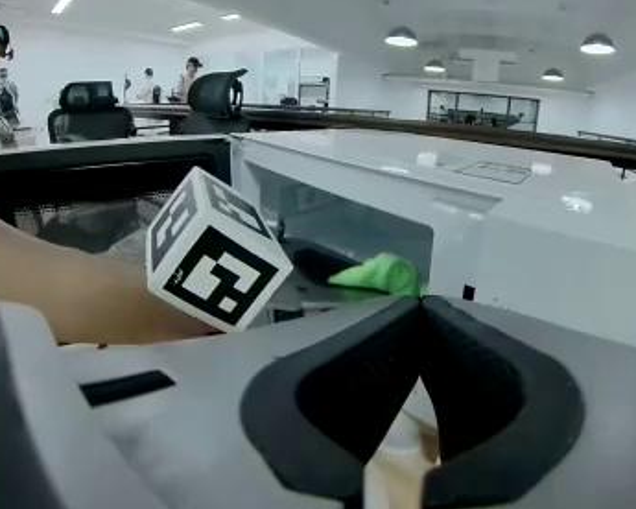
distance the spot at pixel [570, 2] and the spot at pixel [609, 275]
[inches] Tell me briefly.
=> Roughly 214.8 inches in a straight line.
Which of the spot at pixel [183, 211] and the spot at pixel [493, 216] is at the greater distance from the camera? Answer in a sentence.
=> The spot at pixel [183, 211] is the more distant one.
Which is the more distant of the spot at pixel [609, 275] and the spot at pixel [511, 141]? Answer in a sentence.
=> The spot at pixel [511, 141] is further away.
